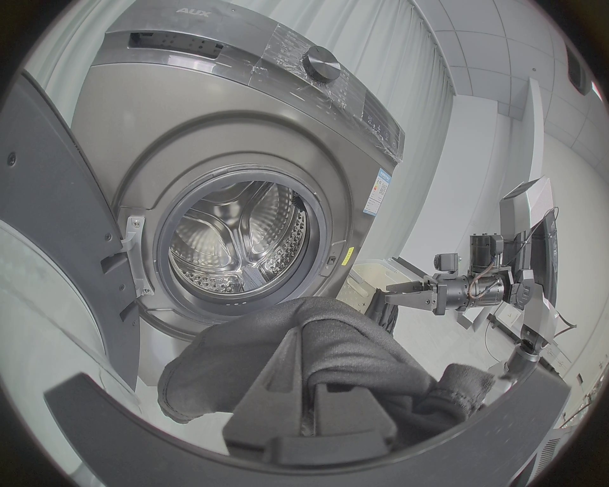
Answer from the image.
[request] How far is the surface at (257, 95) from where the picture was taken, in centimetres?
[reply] 15.7 centimetres
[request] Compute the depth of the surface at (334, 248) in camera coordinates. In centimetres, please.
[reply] 39.5 centimetres
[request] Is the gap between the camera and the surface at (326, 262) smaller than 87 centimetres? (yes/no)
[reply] yes
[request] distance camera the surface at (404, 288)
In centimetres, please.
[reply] 29.1 centimetres
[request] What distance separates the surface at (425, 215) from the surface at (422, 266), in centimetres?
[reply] 74.0 centimetres
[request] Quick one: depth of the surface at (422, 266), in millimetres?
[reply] 2018 millimetres
